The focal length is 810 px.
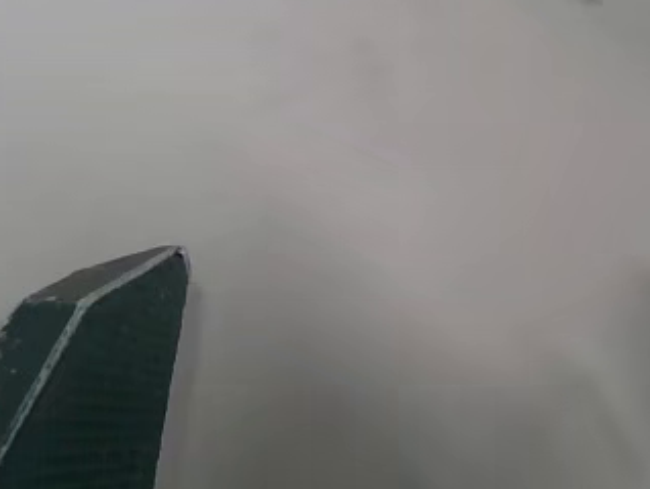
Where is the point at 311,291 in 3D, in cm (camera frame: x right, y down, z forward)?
(-0.2, 0.7, 11.9)

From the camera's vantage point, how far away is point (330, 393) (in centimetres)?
10.8

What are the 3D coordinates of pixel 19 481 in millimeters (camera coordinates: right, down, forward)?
(-23, 18, 65)

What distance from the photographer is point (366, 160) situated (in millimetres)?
136

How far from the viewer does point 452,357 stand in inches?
4.44

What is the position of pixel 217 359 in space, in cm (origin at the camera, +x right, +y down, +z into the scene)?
(-1.4, 1.5, 11.1)

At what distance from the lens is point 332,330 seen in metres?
0.12

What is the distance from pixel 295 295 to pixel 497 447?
3.5cm

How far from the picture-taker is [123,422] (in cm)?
8.1

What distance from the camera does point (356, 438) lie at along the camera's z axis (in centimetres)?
10.5

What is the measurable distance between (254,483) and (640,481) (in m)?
0.05

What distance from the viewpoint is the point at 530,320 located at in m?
0.12

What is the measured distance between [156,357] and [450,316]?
0.149 feet

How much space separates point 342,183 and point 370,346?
0.03m

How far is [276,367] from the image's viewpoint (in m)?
0.11

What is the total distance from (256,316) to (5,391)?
0.05 meters

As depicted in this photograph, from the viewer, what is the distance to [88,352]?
75 millimetres
